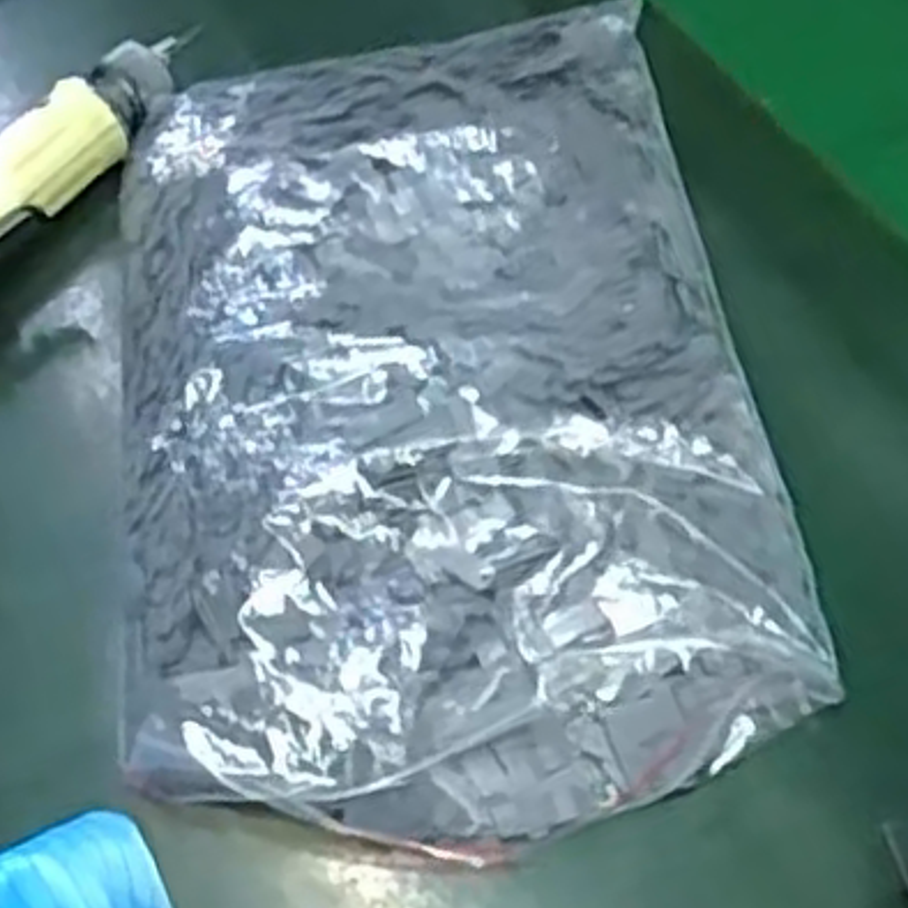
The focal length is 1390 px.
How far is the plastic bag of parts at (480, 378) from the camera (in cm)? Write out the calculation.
Edges: (480, 30), (480, 862)
True size ≈ 25.0 cm
Size in the image = 862 - 30 = 832 px
Distance = focal length · true size / size in the image = 1390 · 25.0 / 832 = 41.8 cm
